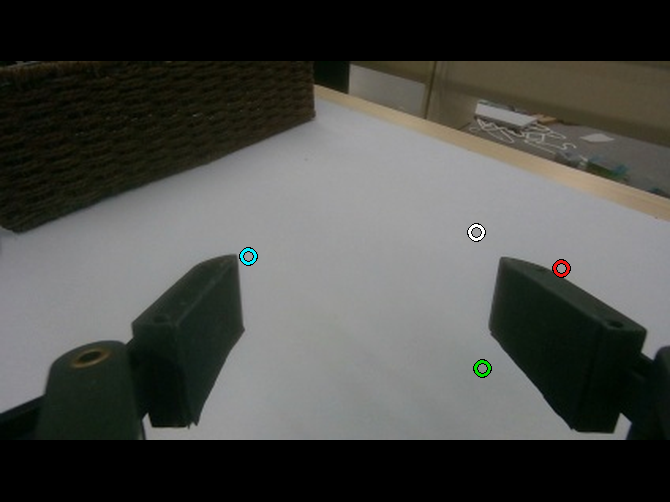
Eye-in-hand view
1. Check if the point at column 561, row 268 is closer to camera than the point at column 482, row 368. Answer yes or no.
No
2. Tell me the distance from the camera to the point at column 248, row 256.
It's about 11.2 inches away.
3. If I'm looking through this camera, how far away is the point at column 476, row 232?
It's roughly 12.2 inches from the lens.
